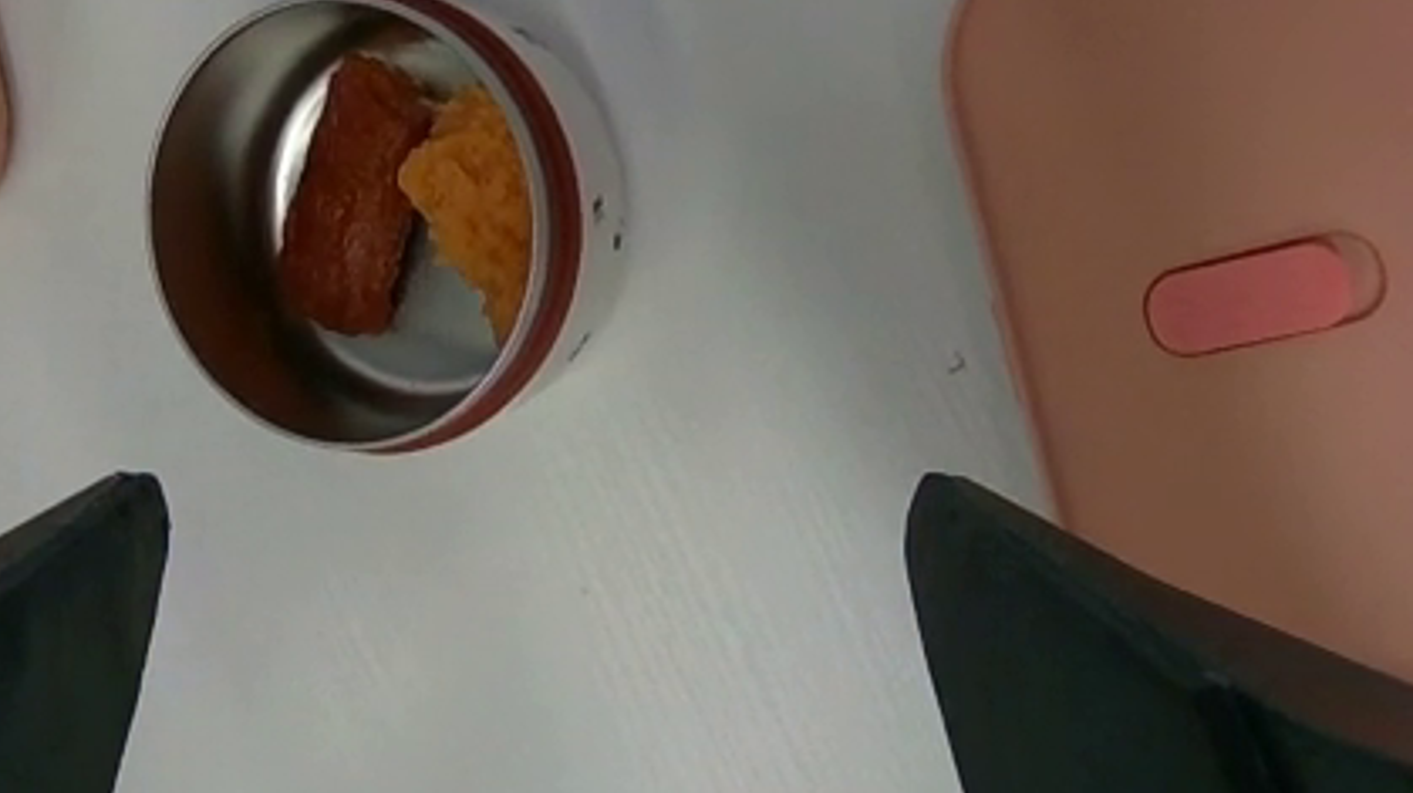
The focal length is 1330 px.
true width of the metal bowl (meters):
0.120
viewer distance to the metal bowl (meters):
0.366
